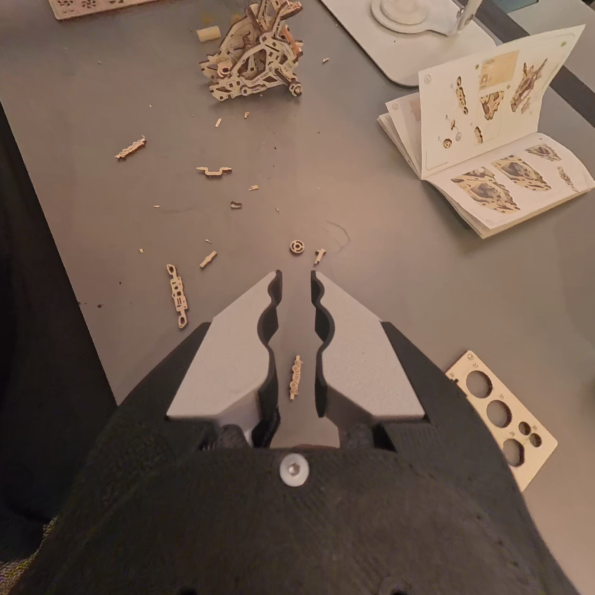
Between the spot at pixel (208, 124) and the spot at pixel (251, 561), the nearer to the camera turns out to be the spot at pixel (251, 561).
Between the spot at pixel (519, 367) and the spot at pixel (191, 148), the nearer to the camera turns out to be the spot at pixel (519, 367).
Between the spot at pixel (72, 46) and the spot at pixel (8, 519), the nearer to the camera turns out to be the spot at pixel (8, 519).
